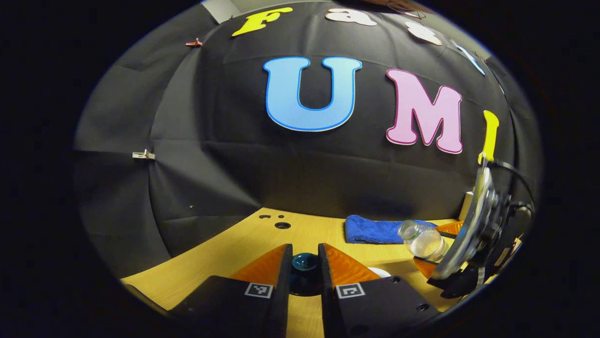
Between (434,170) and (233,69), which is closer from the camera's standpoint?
(434,170)

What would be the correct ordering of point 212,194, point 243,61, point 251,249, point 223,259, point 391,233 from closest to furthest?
point 223,259 < point 251,249 < point 391,233 < point 243,61 < point 212,194

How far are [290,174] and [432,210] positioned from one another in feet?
2.025

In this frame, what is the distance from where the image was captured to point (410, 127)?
40.3 cm

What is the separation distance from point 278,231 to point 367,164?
0.380 metres

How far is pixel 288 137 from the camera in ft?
1.638

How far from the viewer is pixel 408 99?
1.239ft

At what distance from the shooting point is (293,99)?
45.2cm

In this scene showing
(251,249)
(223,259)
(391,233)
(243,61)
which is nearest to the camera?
(223,259)

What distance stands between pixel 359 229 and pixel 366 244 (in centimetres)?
6.9

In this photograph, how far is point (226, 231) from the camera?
406 millimetres

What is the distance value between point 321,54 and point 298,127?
0.321m

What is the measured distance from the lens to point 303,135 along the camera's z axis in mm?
488

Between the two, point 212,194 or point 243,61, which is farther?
point 212,194

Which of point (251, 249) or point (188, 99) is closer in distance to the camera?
point (251, 249)

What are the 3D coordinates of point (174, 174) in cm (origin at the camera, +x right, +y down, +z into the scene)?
(-51.7, 2.1, 49.3)

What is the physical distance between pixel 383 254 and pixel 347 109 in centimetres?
49.2

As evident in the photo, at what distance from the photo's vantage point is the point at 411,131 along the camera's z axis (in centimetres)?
40.5

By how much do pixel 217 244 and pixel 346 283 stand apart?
380 mm

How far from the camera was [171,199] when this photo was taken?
48.2cm

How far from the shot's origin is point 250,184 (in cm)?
60.9

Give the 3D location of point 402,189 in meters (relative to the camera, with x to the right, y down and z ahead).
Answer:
(0.367, 0.082, 0.468)

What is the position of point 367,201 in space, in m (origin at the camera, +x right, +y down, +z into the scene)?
(0.244, 0.132, 0.516)
